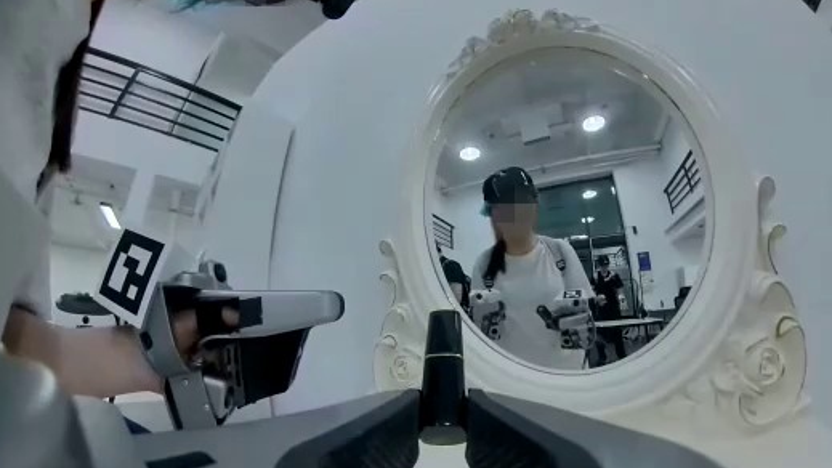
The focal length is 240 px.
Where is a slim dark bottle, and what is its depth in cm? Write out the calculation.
Position in the image: (443, 346)
Opposite edges: (424, 377), (464, 377)
Apparent span = 464 - 424 = 40 px
Actual span ≈ 1.9 cm
Distance = focal length * actual span / apparent span = 240 * 1.9 / 40 = 11.4 cm
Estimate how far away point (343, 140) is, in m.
0.653
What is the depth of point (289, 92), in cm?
110.6
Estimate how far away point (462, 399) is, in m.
0.105
